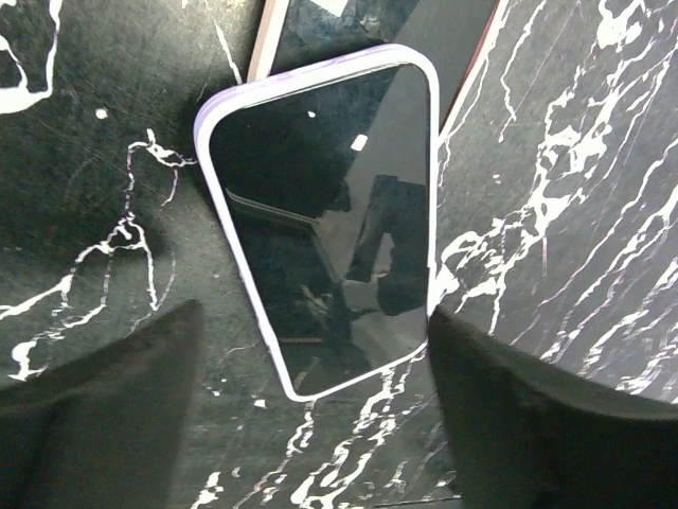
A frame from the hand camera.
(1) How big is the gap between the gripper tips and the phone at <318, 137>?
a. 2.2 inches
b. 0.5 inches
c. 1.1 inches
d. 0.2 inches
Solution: a
